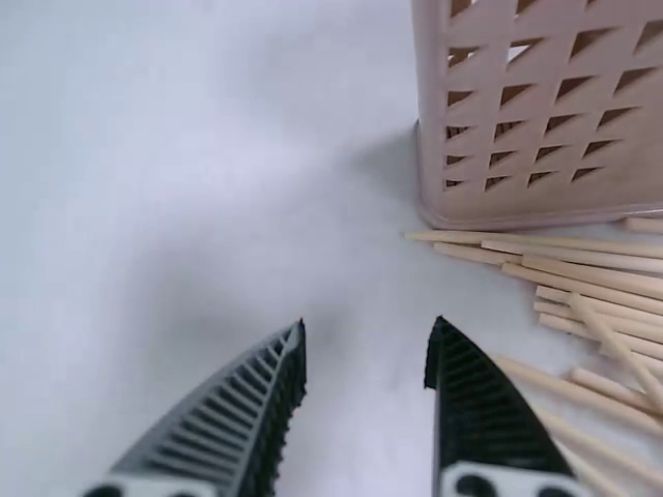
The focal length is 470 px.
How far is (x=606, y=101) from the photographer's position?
132 mm

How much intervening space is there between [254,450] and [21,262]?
0.22m

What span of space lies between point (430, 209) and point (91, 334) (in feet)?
0.54

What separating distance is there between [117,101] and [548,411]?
280 mm

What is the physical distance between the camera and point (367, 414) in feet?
0.58

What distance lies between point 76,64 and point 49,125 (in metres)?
0.05

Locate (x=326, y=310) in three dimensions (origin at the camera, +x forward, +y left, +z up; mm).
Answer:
(198, 2, -26)

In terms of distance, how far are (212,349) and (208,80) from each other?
164mm

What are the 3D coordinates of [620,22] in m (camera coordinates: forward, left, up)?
(0.108, -0.067, 0.053)

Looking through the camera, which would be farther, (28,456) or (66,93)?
(66,93)

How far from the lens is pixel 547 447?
0.268 ft

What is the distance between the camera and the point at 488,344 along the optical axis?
179 millimetres

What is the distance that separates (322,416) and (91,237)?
0.501 feet

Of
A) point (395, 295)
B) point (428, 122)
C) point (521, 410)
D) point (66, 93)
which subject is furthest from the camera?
point (66, 93)

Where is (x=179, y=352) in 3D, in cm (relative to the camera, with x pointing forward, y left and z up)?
(20.4, 6.6, -4.5)

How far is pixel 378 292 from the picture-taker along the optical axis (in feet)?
0.65

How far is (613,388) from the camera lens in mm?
161

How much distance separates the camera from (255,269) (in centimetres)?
21.4

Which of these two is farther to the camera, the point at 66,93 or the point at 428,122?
the point at 66,93

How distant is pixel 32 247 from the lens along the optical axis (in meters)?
0.25

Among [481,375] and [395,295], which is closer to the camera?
[481,375]

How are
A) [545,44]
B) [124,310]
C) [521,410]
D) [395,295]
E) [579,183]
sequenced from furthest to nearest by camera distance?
[124,310] → [395,295] → [579,183] → [545,44] → [521,410]

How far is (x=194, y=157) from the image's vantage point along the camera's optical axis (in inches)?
9.96
